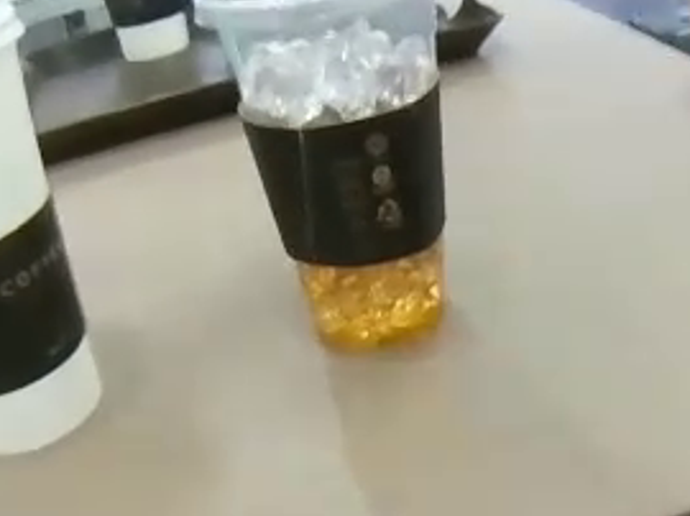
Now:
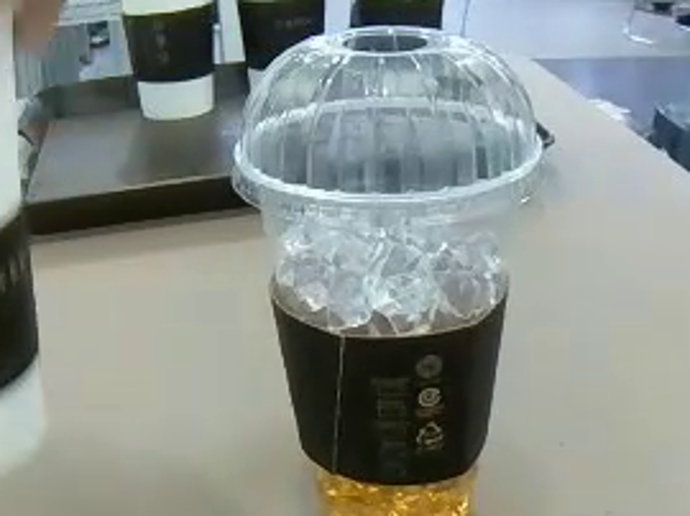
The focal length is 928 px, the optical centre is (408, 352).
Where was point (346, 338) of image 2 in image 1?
[303, 131]
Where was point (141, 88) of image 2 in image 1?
[121, 34]
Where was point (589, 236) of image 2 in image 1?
[543, 92]
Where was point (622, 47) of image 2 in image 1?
out of view
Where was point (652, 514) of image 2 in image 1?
[611, 286]
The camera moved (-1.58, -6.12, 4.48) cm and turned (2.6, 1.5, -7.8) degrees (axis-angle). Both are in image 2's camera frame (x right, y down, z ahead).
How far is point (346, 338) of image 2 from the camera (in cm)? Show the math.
Match in image 1: (303, 131)
Lens distortion: small
With the camera's turn undone = (303, 131) rotated by (-2.6, -1.5, 7.8) degrees = (308, 161)
Shift in y = 161 − 338 = -177 px
Pixels from centre = 161 − 352 = -191 px
Depth = (focal length × move down − pixels from centre × move ahead) ÷ shift = (928 × (-6.12) − (-191) × 4.48) ÷ (-177) = (-5679.36 − (-855.68)) ÷ (-177) = -4823.68 ÷ (-177) = 27.3 cm
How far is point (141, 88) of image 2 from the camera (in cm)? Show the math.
Match in image 1: (121, 34)
Lens distortion: too large to triangulate
Depth by eye ≈ 72.7 cm
